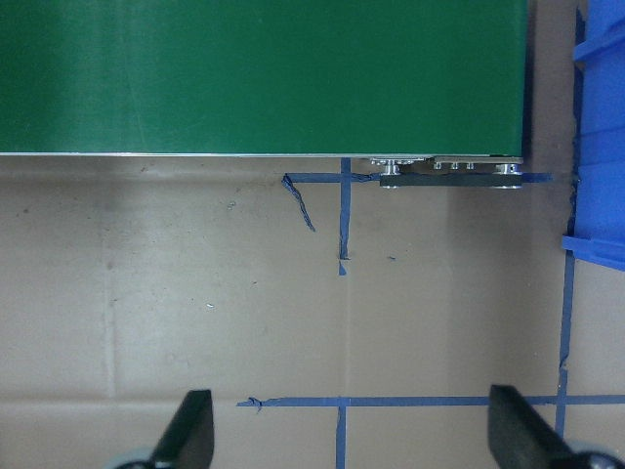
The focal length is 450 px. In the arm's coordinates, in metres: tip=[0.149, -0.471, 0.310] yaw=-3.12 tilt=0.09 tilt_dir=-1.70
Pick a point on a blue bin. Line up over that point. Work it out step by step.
Blue bin: pixel (598, 239)
Going straight down, the gripper lands at: (323, 282)
Offset right in the picture ≈ 0.251 m
Offset up in the picture ≈ 0.041 m
Picture right, in the arm's axes = (cos(yaw), sin(yaw)) = (cos(-3.12), sin(-3.12)) = (-1.000, -0.022)
Picture up, in the arm's axes = (-sin(yaw), cos(yaw)) = (0.022, -1.000)
Move = offset right · picture right + offset up · picture up = 0.251 · (-1.000, -0.022) + 0.041 · (0.022, -1.000) = (-0.250, -0.047) m
New position = tip + move = (0.149, -0.471) + (-0.250, -0.047) = (-0.101, -0.518) m
Length of the move = √((-0.250)² + (-0.047)²) = 0.254 m
Lined up before the move (within 0.02 m)? 0.254 ≥ 0.02, so no
